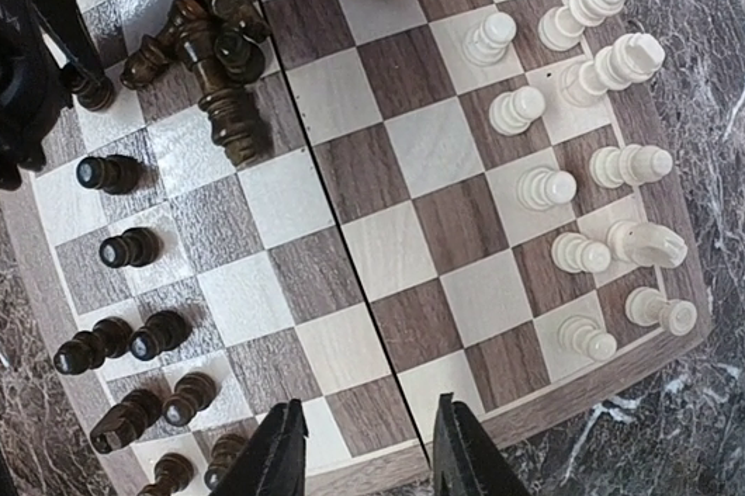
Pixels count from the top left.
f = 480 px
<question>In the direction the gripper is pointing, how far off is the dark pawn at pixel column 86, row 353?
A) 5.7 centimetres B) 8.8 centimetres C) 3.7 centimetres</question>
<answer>C</answer>
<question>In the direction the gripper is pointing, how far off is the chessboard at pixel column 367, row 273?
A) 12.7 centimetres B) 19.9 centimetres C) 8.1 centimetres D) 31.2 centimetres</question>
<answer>C</answer>
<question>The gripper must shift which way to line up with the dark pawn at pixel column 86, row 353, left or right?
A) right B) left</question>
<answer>B</answer>
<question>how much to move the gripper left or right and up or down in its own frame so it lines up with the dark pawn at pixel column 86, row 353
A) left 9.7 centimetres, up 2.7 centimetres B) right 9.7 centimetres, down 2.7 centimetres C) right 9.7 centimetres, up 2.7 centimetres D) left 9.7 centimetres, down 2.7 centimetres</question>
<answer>D</answer>
